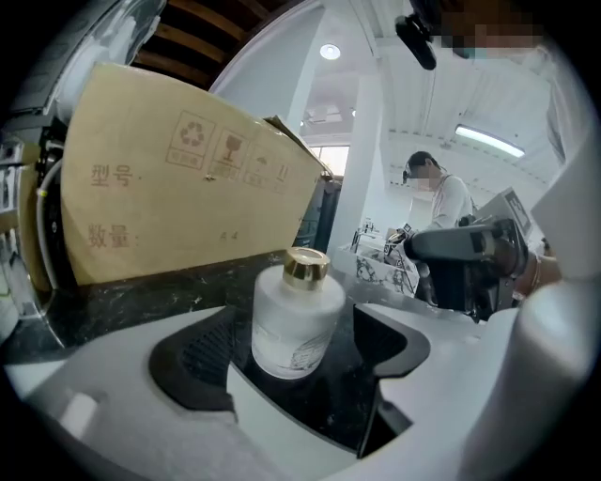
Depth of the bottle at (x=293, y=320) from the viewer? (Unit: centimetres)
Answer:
Roughly 7.5 cm.
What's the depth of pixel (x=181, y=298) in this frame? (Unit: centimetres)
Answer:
Pixel (x=181, y=298) sits about 14.2 cm away.
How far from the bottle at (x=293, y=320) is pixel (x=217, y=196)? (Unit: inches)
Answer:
Straight line: 8.3 in.
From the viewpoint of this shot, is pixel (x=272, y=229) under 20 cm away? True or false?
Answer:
False.
